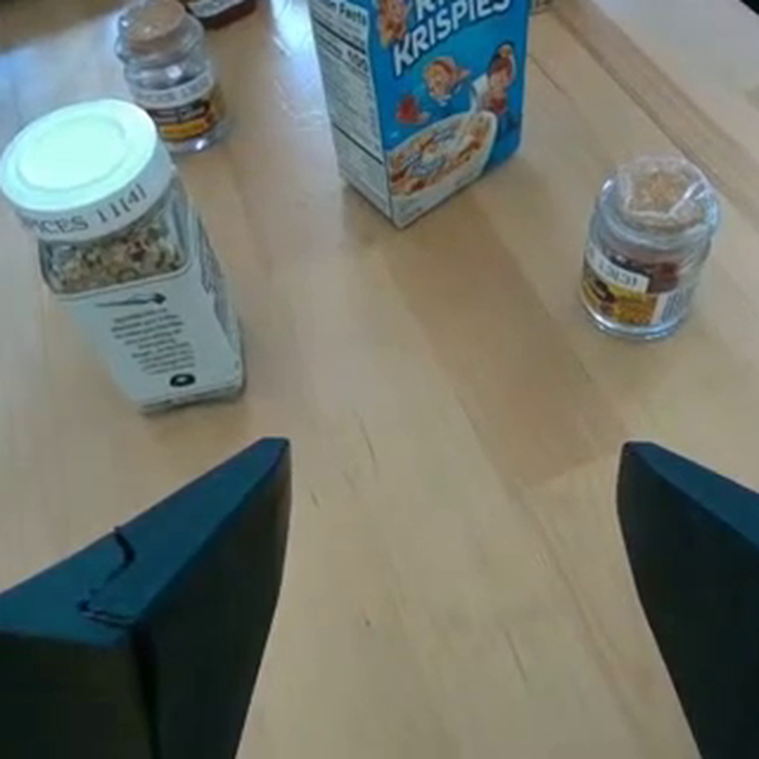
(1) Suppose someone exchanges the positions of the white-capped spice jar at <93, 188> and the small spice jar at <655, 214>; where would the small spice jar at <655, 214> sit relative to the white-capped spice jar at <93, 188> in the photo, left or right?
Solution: left
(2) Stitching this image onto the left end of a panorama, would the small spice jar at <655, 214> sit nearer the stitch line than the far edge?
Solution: yes
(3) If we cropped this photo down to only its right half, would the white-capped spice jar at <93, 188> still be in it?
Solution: no
